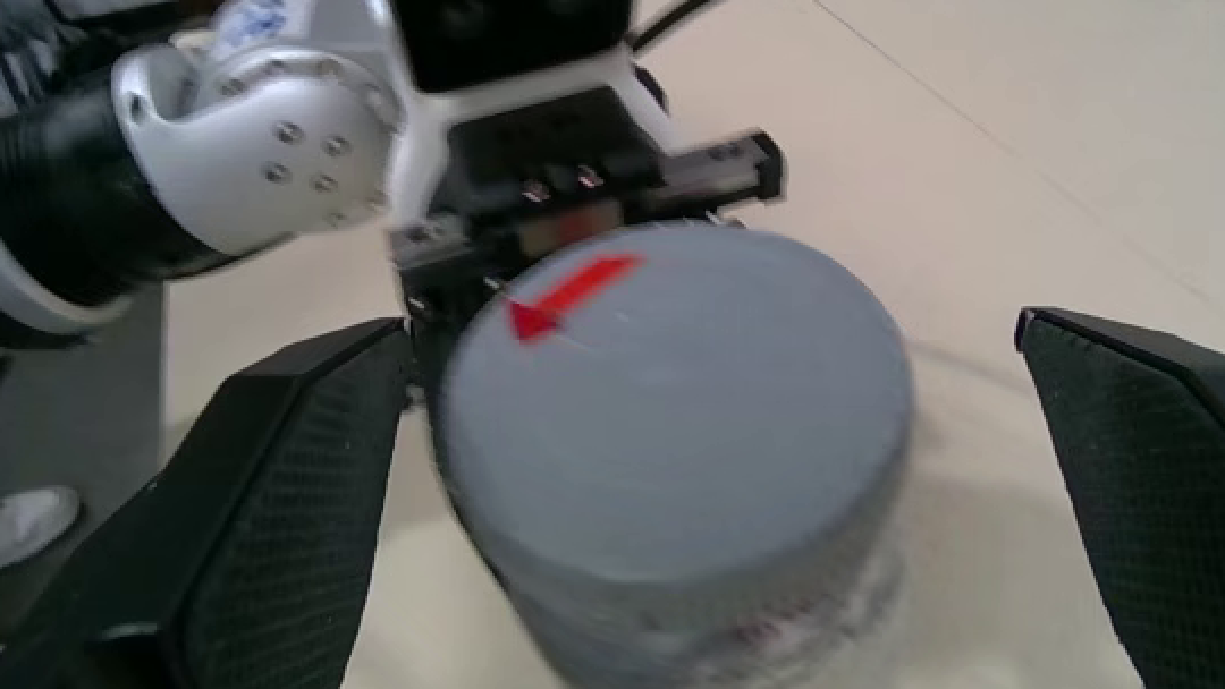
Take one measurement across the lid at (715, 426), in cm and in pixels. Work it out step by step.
Physical span ≈ 4.8 cm
Edge pixels: (443, 426), (906, 426)
Apparent span = 906 - 443 = 463 px
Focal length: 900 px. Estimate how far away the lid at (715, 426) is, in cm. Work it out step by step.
Depth = focal length * physical span / apparent span = 900 * 4.8 / 463 = 9.3 cm
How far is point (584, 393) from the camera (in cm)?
9.4
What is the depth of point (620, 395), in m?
0.09
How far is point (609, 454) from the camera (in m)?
0.09
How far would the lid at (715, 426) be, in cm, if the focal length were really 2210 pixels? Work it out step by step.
Depth = focal length * physical span / apparent span = 2210 * 4.8 / 463 = 22.9 cm
